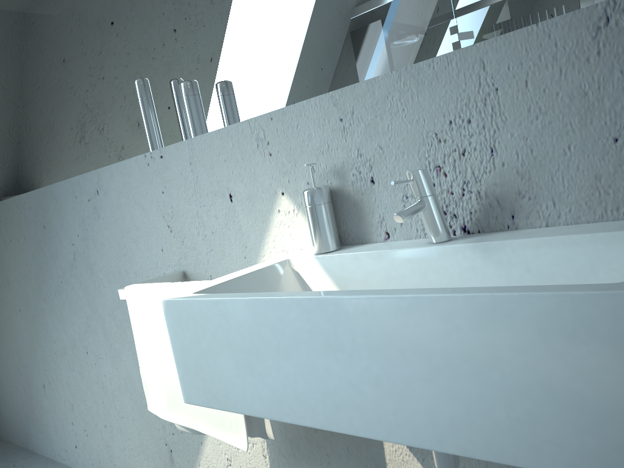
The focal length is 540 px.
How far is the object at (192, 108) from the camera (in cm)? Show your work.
Opposite edges: (188, 80), (199, 135)
Real size: about 15.7 cm
Size in the image = sqrt((199 - 188)^2 + (135 - 80)^2) = 56 px
Distance = focal length * real size / size in the image = 540 * 15.7 / 56 = 151.4 cm
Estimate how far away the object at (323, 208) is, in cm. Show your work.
Opposite edges: (311, 163), (327, 252)
Real size: about 19.9 cm
Size in the image = sqrt((327 - 311)^2 + (252 - 163)^2) = 90 px
Distance = focal length * real size / size in the image = 540 * 19.9 / 90 = 119.4 cm
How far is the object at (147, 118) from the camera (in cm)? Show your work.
Opposite edges: (140, 77), (157, 149)
Real size: about 22.3 cm
Size in the image = sqrt((157 - 140)^2 + (149 - 77)^2) = 74 px
Distance = focal length * real size / size in the image = 540 * 22.3 / 74 = 162.7 cm
